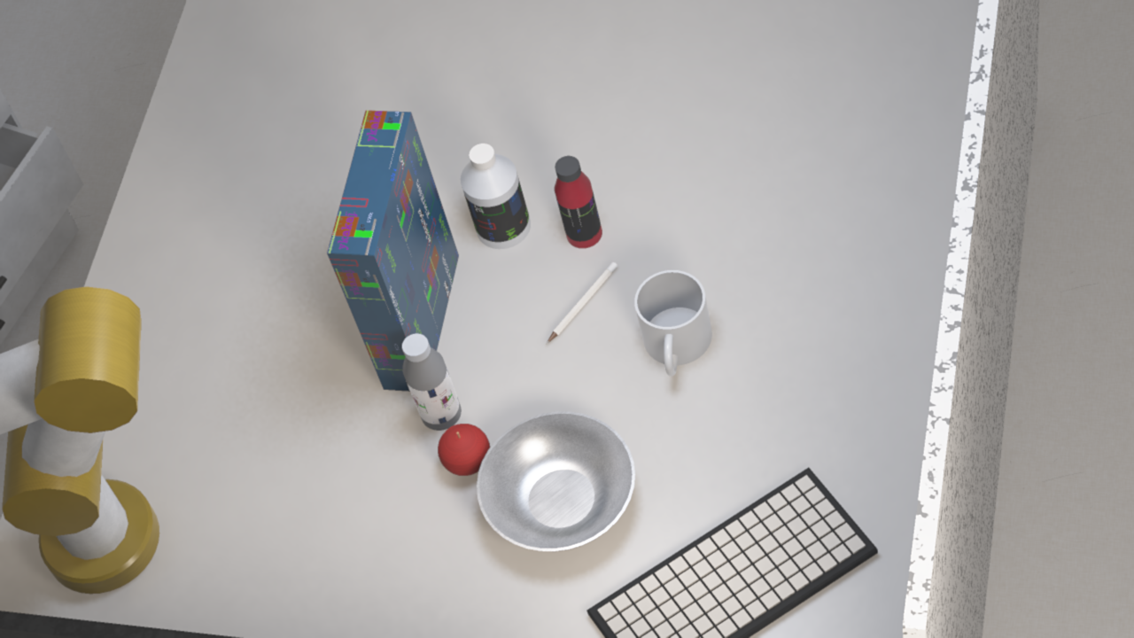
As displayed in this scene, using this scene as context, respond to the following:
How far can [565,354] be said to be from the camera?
276.0 centimetres

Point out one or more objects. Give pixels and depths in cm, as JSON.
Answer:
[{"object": "bottle", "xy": [494, 198], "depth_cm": 277.6}, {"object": "box", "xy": [392, 244], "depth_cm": 258.9}]

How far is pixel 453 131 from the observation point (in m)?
2.98

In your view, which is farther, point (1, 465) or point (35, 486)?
point (1, 465)

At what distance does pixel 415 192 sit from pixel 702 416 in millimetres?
422

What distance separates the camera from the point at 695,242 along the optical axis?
9.255 ft

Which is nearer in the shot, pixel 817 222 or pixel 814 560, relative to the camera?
pixel 814 560

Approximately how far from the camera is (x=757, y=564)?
2546 millimetres

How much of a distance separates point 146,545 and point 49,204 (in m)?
1.05

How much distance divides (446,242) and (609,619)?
0.54 metres

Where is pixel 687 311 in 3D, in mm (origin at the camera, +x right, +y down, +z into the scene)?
(144, -9, 2762)

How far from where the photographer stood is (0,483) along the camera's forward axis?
3.55 meters

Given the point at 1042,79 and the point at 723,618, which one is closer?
the point at 723,618

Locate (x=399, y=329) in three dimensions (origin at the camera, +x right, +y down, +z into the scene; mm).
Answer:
(-192, 12, 2646)

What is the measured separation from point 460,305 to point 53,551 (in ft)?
1.85

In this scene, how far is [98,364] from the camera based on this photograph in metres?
2.34

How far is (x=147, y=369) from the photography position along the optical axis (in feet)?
9.32

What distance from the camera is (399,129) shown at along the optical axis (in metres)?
2.62
